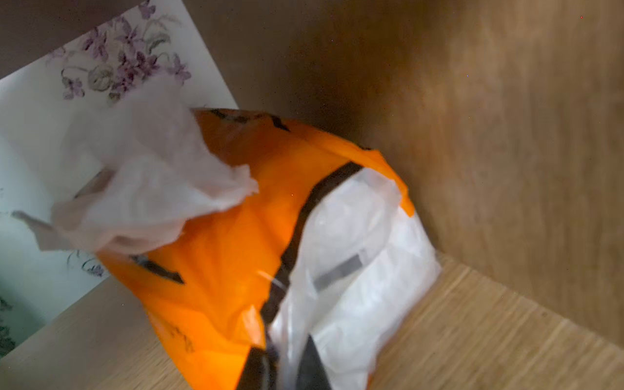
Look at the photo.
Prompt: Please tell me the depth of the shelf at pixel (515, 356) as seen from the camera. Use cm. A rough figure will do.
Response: 11 centimeters

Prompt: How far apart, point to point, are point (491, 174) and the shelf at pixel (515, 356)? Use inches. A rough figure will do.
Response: 2 inches

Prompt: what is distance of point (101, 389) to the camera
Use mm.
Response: 167 millimeters

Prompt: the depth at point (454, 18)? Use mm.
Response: 89 millimeters

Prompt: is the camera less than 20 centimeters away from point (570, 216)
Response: yes

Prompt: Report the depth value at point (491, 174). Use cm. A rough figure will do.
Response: 11 centimeters

